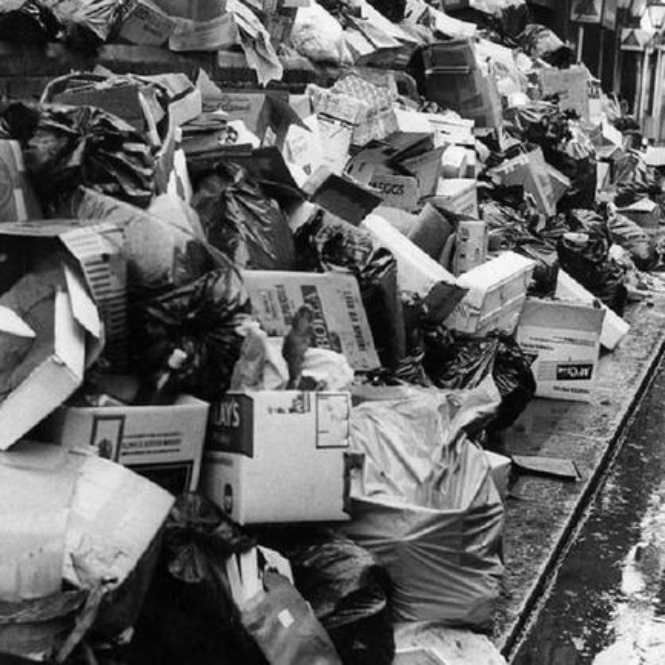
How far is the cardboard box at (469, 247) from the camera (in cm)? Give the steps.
Edges: (466, 220), (466, 272)
Physical span ≈ 26.6 cm
Span in pixels = 272 − 220 = 52 px
Focal length ≈ 1280 px
Distance = focal length × physical span ÷ span in pixels = 1280 × 26.6 ÷ 52 = 654.8 cm
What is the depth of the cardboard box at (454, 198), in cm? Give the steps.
Edges: (429, 201), (478, 202)
Physical span ≈ 29.0 cm
Span in pixels = √((478 − 429)² + (202 − 201)²) = 49 px
Distance = focal length × physical span ÷ span in pixels = 1280 × 29.0 ÷ 49 = 757.6 cm
